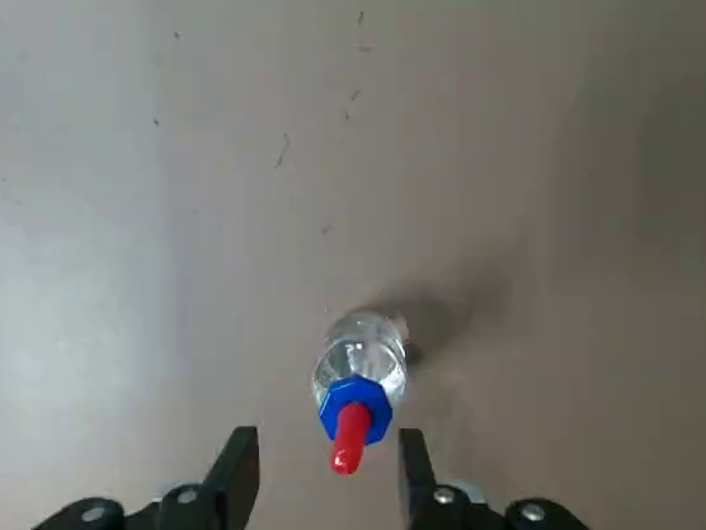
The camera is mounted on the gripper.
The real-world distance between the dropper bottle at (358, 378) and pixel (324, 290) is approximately 10.5 cm.
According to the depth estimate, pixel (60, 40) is 31.9 cm from the camera.
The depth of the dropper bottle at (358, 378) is 24.5 cm.
